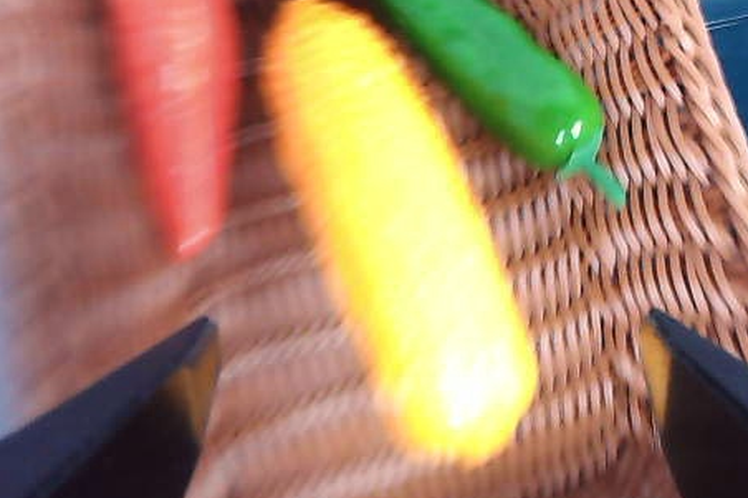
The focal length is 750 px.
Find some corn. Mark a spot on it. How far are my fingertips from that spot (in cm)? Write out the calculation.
Where the fingertips would meet: pixel (439, 333), depth ≈ 12.3 cm
Corn: pixel (393, 214), depth ≈ 20.3 cm
Forward = object depth − fingertip depth = 20.3 − 12.3 = 8.0 cm
Right of the fingertips ≈ -1.2 cm
Down from the fingertips ≈ -1.3 cm
Distance = √(forward² + right² + down²) = √(8.0² + (-1.2)² + (-1.3)²) = 8.2 cm
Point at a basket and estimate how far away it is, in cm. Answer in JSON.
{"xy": [300, 467], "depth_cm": 23.0}
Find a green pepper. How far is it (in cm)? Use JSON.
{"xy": [537, 103], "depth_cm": 22.7}
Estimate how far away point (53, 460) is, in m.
0.080
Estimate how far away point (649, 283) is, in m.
0.237
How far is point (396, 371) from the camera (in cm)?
19.7
